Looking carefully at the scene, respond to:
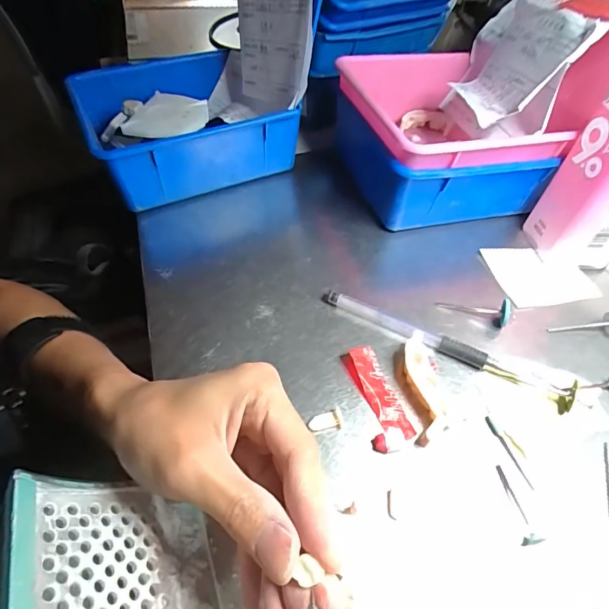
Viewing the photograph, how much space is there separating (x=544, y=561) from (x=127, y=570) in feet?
0.64

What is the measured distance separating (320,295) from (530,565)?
0.20 metres

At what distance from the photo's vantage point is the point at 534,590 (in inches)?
8.22

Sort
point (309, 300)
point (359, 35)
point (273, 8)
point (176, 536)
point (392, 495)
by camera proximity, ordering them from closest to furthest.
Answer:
point (176, 536)
point (392, 495)
point (309, 300)
point (273, 8)
point (359, 35)

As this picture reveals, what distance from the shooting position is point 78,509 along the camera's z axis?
0.603 ft

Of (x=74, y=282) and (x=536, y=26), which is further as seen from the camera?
(x=74, y=282)

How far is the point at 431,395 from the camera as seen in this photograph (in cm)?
25.3

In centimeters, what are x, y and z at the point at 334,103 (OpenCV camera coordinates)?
(3.0, -20.2, 43.3)

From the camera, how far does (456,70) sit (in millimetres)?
416

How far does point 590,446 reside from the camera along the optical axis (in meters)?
0.26

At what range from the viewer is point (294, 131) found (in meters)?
0.38

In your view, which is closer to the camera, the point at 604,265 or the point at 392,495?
the point at 392,495

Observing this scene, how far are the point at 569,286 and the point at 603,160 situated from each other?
9.7cm

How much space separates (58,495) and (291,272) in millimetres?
208

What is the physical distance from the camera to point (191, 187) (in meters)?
0.38

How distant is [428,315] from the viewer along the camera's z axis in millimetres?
316

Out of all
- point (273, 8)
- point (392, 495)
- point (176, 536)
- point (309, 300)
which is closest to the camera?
point (176, 536)

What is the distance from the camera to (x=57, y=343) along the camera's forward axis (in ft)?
0.90

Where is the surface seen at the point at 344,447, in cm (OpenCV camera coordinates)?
(2.2, 8.1, 24.6)

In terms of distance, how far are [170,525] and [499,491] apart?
0.562 ft

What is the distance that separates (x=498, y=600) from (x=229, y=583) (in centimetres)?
12.7

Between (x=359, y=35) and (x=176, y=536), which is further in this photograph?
(x=359, y=35)

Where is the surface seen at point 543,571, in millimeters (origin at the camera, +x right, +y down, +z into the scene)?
(116, 130, 213)
